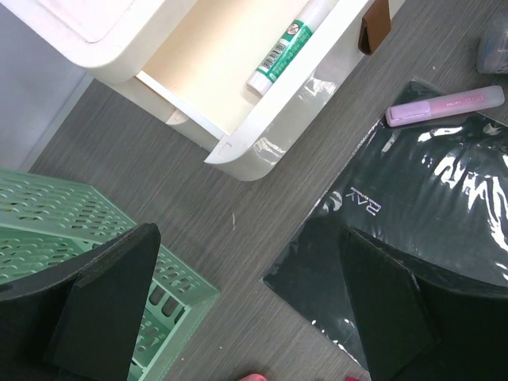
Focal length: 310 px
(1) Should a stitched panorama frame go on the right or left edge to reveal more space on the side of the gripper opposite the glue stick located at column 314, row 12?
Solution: left
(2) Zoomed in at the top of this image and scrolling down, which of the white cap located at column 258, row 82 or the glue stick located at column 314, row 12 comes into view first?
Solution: the glue stick
